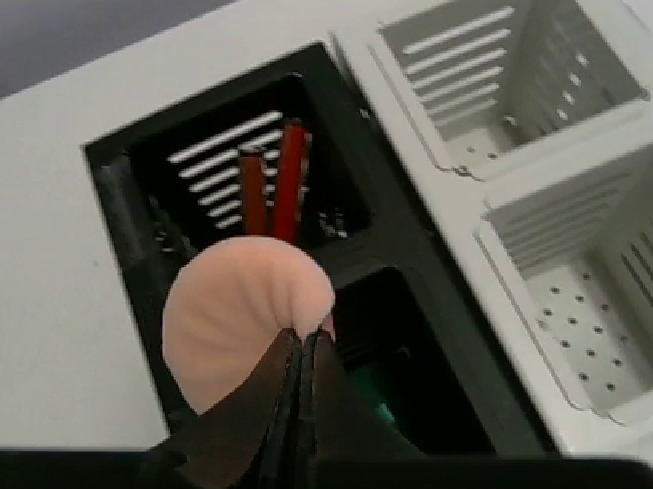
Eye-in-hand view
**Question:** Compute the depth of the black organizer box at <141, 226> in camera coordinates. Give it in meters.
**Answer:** 0.235 meters

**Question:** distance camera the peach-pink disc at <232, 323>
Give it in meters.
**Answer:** 0.155 meters

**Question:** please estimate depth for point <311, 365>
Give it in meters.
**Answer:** 0.118 meters

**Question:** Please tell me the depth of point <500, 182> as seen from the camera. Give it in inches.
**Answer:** 8.7 inches

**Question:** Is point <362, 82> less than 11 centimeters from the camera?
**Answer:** nope

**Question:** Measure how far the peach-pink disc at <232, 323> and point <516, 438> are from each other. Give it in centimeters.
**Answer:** 9.4 centimeters

